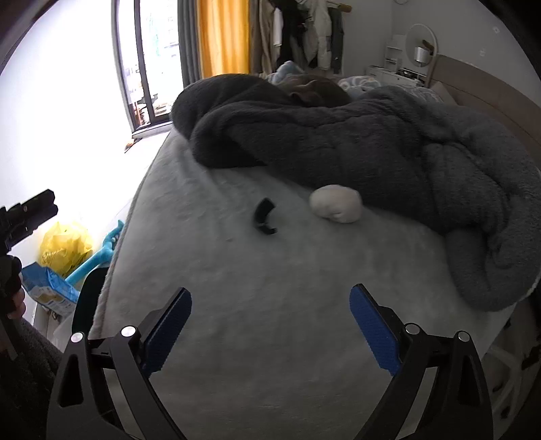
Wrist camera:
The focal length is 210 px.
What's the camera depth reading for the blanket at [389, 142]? 28.1 centimetres
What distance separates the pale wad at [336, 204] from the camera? 24.3 centimetres
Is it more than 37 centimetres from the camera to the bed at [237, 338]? no
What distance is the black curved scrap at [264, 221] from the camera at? 27.4 centimetres
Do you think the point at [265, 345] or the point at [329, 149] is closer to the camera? the point at [265, 345]
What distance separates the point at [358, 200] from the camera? 24.7 centimetres
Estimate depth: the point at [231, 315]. 17.6 centimetres
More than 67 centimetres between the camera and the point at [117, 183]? yes
